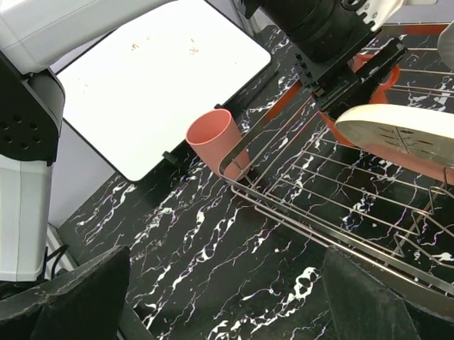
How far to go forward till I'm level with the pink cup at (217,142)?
310 mm
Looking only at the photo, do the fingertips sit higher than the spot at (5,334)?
yes
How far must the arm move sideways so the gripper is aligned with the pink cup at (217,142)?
10 mm to the left
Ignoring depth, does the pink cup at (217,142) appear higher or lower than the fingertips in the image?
higher
